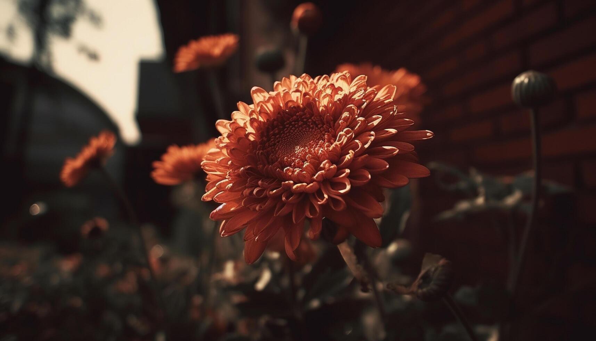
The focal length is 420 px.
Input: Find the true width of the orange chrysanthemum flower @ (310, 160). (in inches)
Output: 2.9 inches.
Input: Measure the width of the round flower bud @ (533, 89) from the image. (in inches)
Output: 0.7 inches.
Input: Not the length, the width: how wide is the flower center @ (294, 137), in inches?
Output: 1.1 inches.
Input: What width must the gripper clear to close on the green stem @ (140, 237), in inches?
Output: 0.1 inches.
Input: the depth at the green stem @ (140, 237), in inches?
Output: 9.5 inches.
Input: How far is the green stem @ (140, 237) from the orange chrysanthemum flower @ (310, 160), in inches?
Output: 5.7 inches.
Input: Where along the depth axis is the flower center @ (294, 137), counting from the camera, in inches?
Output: 6.1 inches.
